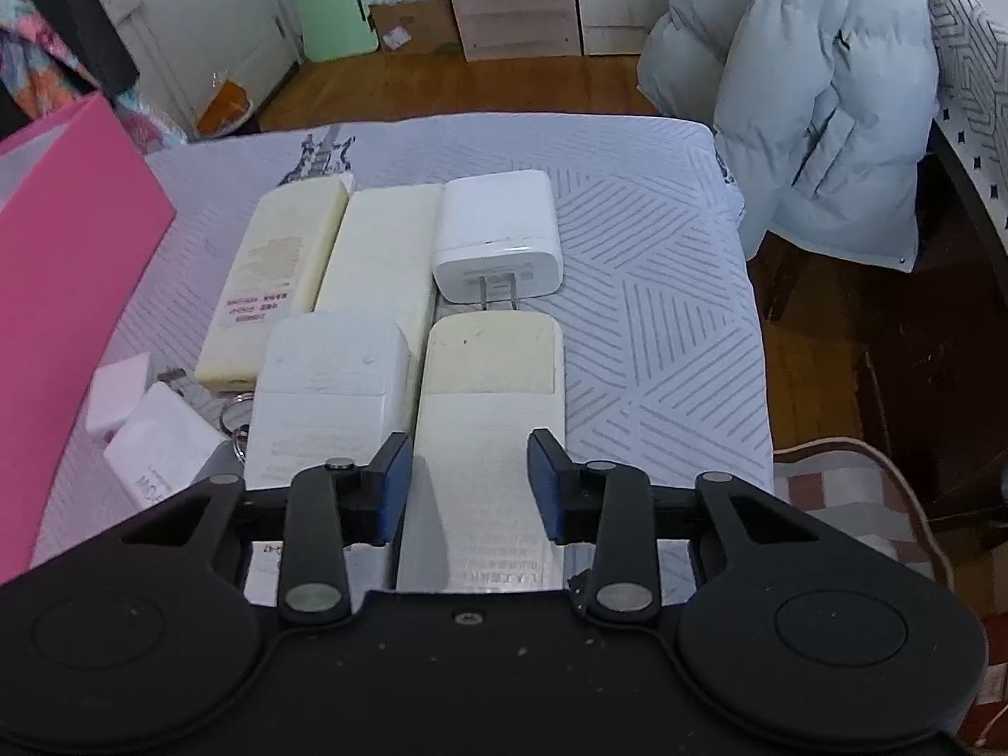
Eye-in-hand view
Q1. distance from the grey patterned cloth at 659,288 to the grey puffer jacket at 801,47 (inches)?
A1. 18.1 inches

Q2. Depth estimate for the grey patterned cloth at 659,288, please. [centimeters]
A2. 22.3 centimeters

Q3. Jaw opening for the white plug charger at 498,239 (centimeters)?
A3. 5.3 centimeters

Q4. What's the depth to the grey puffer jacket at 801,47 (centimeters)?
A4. 43.7 centimeters

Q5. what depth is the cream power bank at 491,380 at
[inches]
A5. 7.5 inches

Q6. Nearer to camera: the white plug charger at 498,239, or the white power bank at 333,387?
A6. The white power bank

